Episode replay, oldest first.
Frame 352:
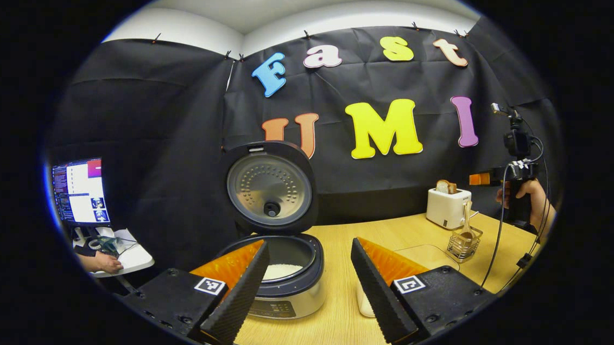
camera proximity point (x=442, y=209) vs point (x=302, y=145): point (x=442, y=209)
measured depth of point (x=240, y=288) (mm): 69
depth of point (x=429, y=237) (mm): 457
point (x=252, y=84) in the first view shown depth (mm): 938
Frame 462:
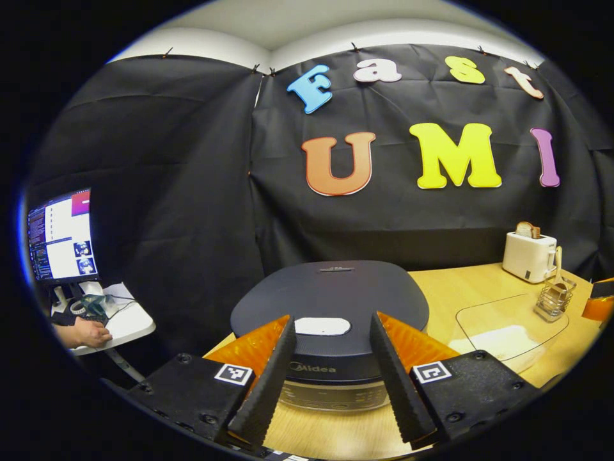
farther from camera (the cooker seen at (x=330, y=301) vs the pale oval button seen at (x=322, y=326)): cooker
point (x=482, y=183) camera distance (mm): 497
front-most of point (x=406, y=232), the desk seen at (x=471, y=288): desk seen at (x=471, y=288)
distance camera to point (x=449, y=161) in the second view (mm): 550
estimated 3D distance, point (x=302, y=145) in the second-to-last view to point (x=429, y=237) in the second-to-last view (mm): 718
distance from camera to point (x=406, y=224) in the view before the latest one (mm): 623
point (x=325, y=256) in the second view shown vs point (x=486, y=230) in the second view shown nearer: point (x=486, y=230) in the second view shown
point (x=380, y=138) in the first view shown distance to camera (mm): 704
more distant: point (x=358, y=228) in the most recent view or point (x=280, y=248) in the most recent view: point (x=280, y=248) in the most recent view
